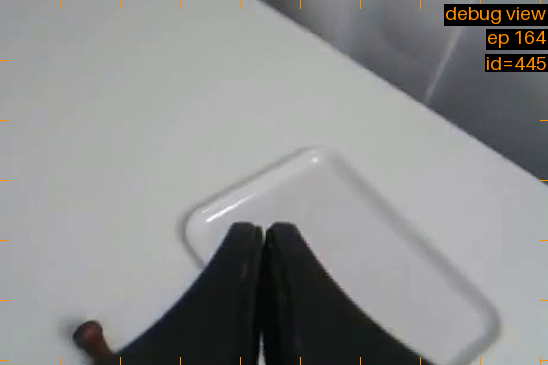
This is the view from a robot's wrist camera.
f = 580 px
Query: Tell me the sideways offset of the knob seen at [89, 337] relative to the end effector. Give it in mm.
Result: Left by 131 millimeters.
